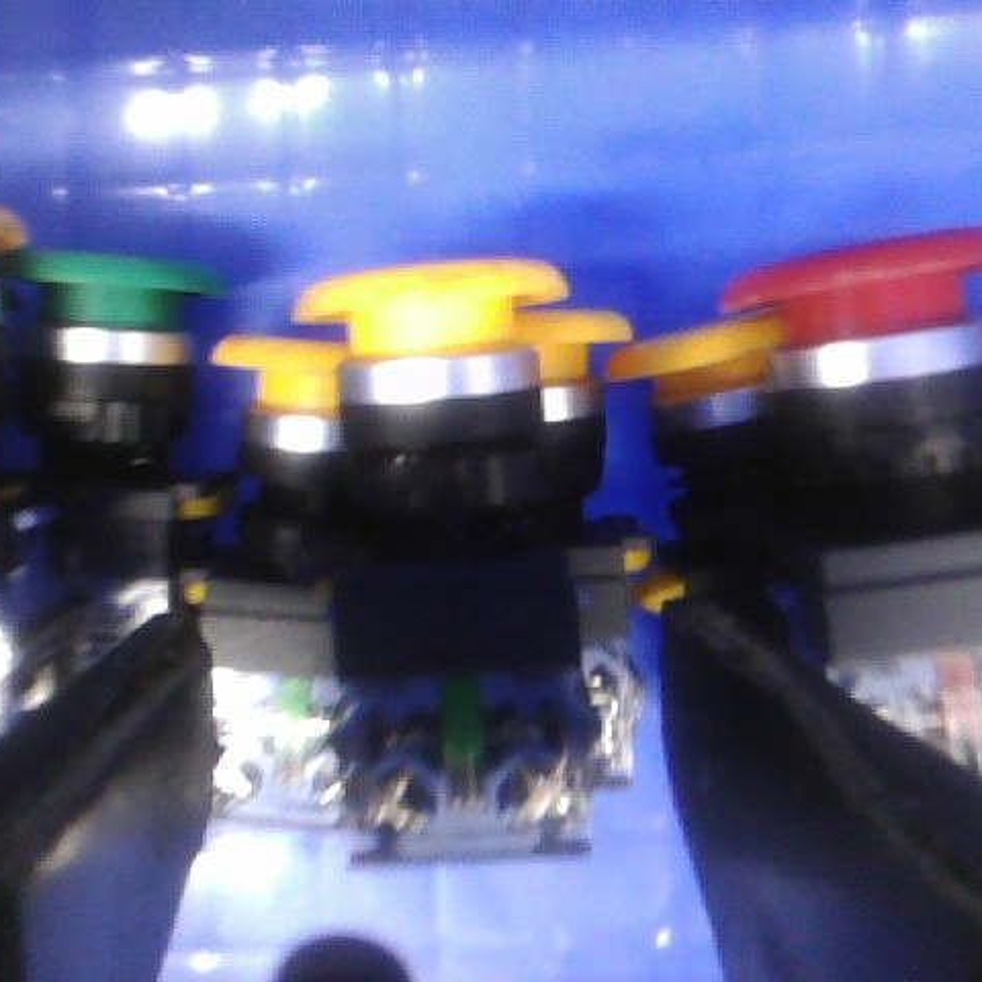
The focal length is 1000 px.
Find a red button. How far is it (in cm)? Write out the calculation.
Location: (890, 285)
Opposite edges: (869, 241), (884, 332)
Size in pixels = sqrt((884 - 869)^2 + (332 - 241)^2) = 92 px
Real size ≈ 1.2 cm
Depth = focal length * real size / size in pixels = 1000 * 1.2 / 92 = 13.0 cm
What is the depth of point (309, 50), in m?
0.191
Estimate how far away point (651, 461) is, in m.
0.182
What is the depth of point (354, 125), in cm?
19.0
